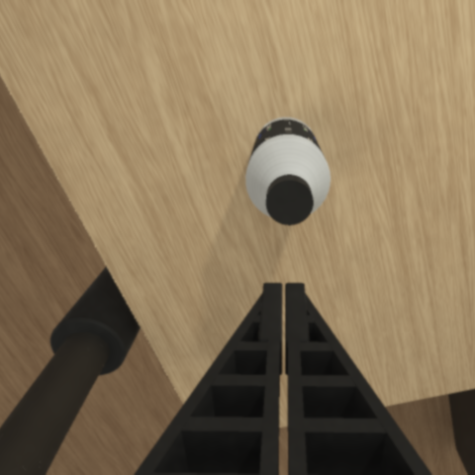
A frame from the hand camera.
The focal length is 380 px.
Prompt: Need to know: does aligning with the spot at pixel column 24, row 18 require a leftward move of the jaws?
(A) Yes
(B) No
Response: (A) Yes

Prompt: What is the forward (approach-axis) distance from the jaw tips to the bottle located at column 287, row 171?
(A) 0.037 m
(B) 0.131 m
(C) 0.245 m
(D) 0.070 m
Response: (B) 0.131 m

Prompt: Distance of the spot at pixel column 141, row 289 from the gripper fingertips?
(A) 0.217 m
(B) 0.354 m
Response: (B) 0.354 m

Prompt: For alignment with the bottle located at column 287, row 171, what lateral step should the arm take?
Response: Right by 0.002 m

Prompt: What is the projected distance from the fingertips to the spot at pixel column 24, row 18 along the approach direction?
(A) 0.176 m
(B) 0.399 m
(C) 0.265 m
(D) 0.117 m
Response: (C) 0.265 m

